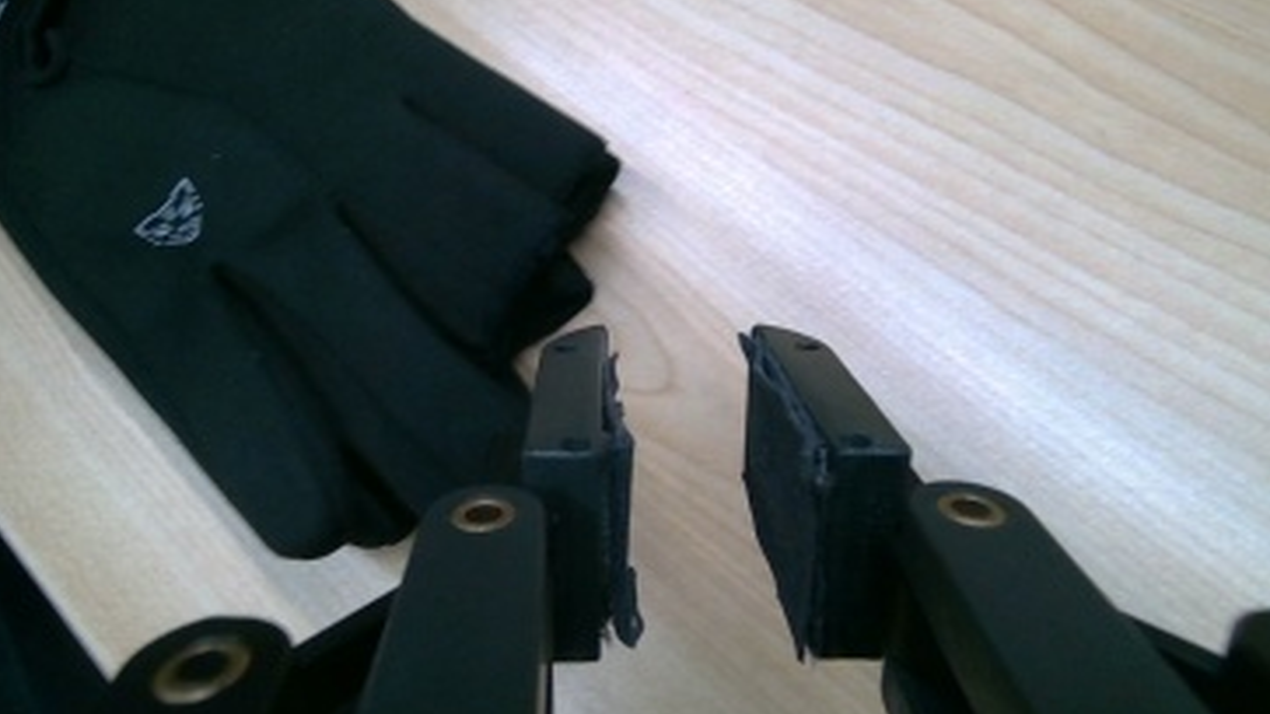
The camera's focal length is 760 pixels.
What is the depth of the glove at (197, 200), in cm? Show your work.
Physical size ~ 10.2 cm
Edges: (73, 309), (404, 19)
Size in the image = sqrt((404 - 73)**2 + (309 - 19)**2) = 440 px
Distance = focal length * physical size / size in the image = 760 * 10.2 / 440 = 17.6 cm
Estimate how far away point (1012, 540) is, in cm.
6.4
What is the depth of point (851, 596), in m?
0.075
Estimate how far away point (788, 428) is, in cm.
8.3
